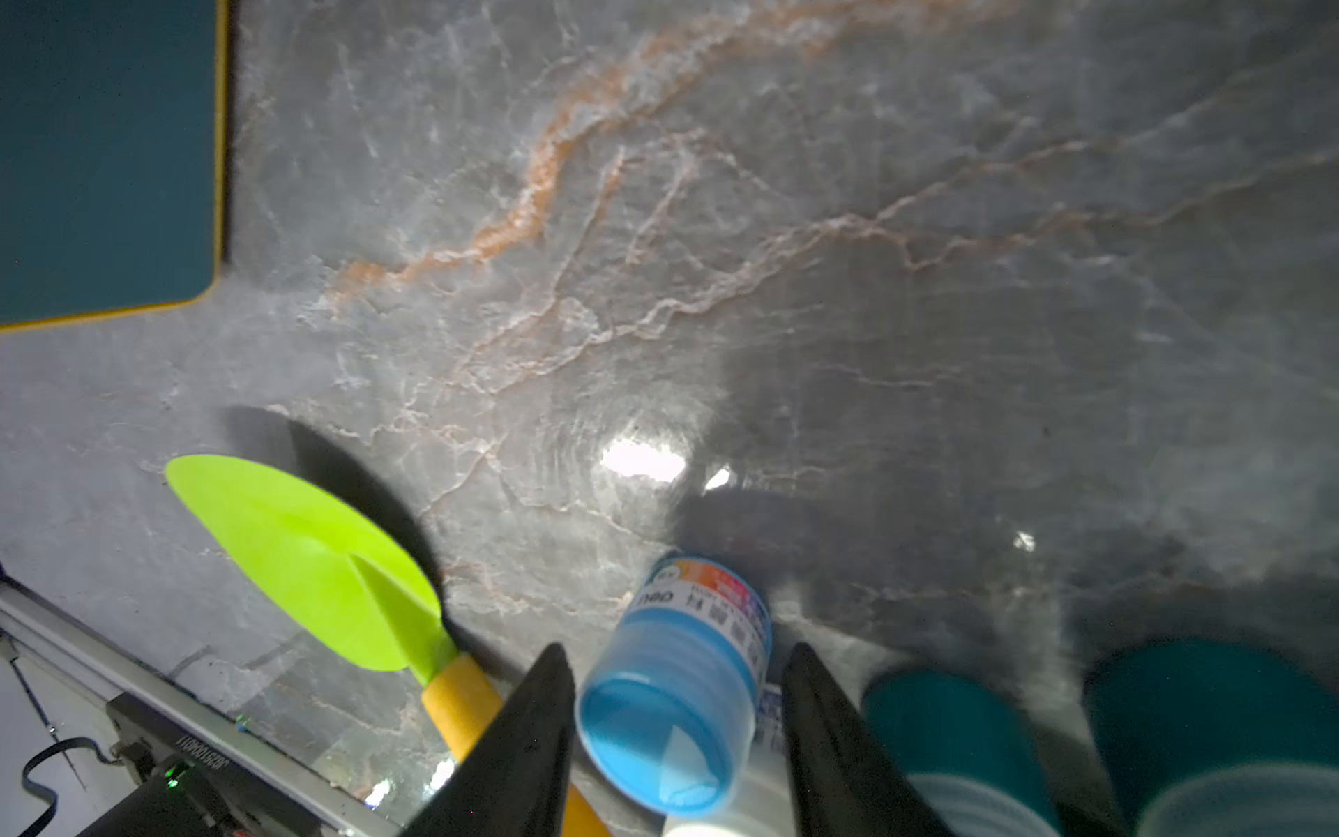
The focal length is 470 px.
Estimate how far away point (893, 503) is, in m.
0.09
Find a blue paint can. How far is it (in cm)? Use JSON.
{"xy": [674, 711], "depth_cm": 8.3}
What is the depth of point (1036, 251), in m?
0.07
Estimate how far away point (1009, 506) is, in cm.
8.3
